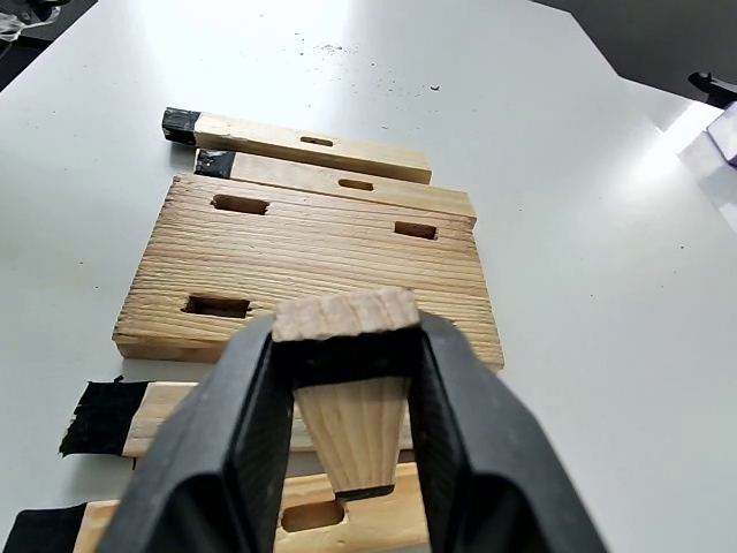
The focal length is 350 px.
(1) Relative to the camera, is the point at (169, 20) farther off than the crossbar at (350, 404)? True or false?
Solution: true
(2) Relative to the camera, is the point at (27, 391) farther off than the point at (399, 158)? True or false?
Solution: false
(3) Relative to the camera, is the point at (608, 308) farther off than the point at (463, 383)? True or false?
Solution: true
